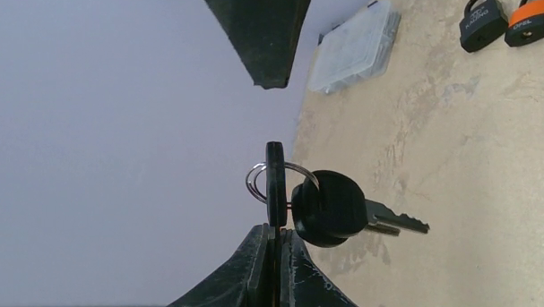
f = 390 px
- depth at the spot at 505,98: 17 in.
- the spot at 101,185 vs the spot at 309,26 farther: The spot at 309,26.
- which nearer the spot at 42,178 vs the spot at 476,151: The spot at 476,151.
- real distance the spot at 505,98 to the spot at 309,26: 27 in.
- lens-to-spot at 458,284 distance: 15 in.
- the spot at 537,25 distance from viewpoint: 16 in.
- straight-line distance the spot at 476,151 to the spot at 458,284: 6 in.
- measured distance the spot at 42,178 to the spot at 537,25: 28 in.
